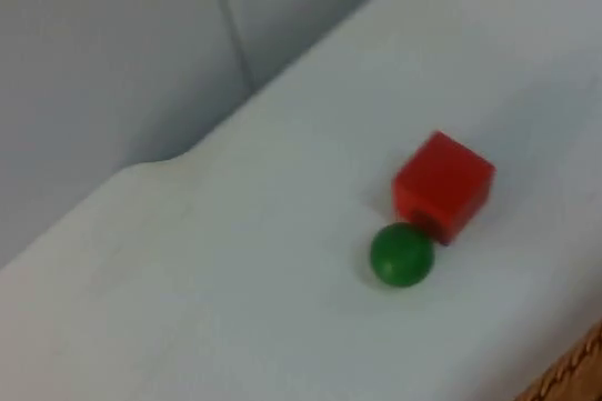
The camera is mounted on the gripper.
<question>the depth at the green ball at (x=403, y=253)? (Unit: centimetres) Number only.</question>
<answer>44.7</answer>
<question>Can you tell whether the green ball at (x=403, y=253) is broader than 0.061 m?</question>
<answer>No.</answer>
